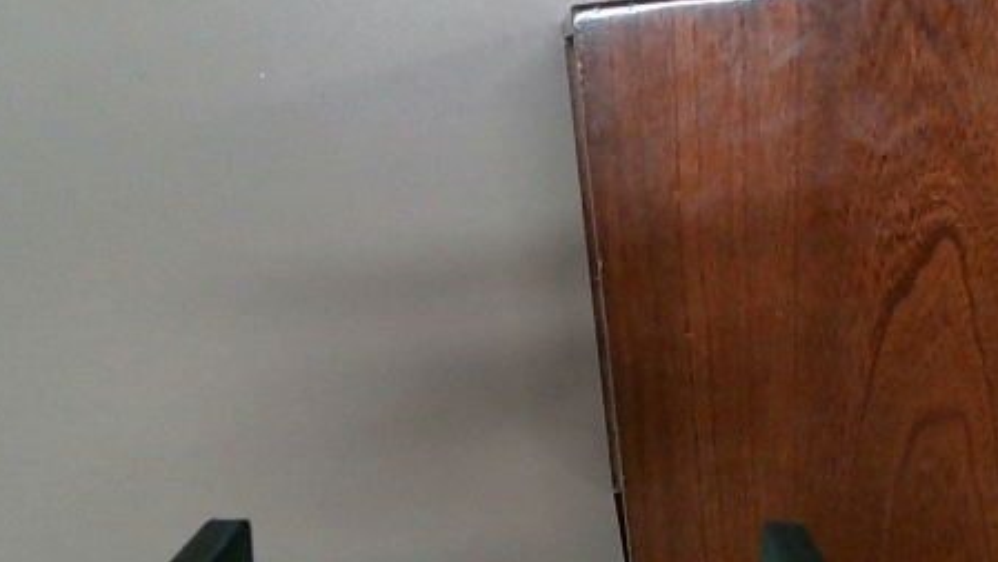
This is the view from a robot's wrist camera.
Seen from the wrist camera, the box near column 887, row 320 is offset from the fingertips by 15.9 cm right.
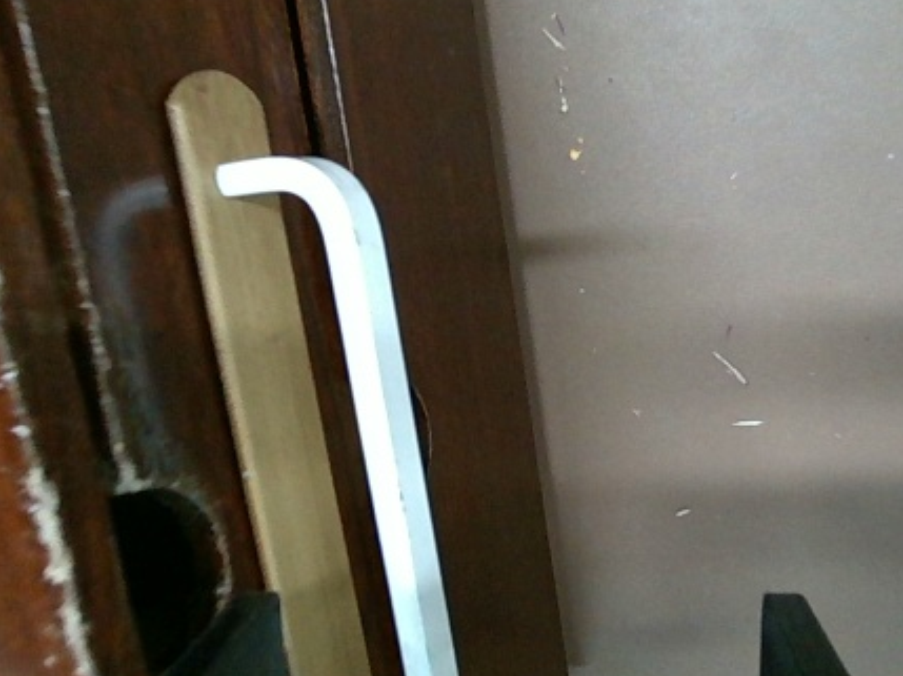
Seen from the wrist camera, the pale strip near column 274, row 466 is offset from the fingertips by 6.0 cm left.
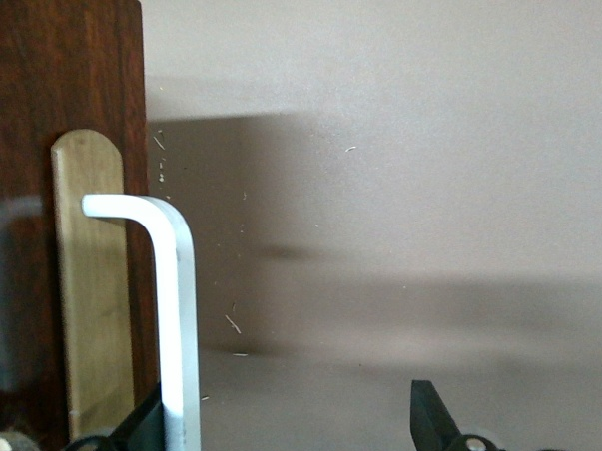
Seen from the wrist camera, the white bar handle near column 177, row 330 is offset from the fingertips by 3.5 cm left.
